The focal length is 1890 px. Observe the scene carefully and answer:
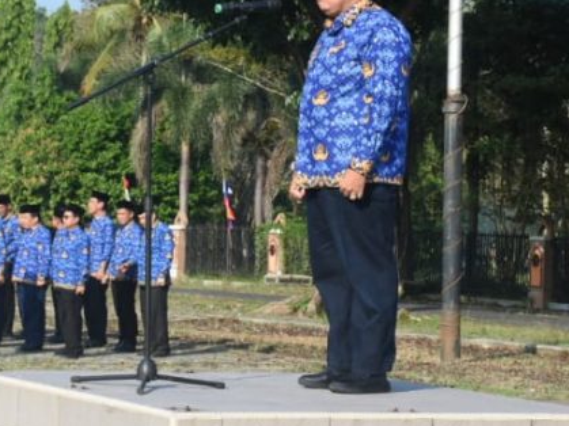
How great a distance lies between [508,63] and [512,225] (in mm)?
8876

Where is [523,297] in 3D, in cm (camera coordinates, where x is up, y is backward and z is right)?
(-211, -4684, 594)

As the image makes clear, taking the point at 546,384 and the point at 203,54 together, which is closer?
the point at 546,384

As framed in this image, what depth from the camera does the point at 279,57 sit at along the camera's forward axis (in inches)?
1550

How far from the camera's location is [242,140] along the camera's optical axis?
60.5 metres

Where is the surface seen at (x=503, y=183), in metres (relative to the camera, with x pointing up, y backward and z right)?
(0.74, -47.64, 5.54)

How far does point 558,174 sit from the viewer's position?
4591 cm

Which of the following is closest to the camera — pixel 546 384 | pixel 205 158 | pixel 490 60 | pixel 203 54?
pixel 546 384

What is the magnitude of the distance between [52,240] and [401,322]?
11.3 metres

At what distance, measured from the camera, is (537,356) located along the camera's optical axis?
25.6 meters

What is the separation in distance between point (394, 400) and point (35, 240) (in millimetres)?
15383

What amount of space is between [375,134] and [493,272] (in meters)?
40.4

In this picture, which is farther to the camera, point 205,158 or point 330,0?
point 205,158

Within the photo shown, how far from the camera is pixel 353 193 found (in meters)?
8.27

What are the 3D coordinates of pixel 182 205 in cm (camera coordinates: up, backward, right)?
(25, -6223, -335)

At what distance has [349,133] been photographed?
8386 mm

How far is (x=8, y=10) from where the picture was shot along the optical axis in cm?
7924

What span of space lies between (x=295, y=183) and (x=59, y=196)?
56.1m

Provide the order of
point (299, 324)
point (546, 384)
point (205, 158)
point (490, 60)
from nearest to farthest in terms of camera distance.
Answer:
1. point (546, 384)
2. point (299, 324)
3. point (490, 60)
4. point (205, 158)

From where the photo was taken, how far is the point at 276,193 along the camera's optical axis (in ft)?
214

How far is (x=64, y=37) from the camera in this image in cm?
7633

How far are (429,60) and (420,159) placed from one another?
5.15 m

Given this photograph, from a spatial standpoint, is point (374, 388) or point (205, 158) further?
point (205, 158)
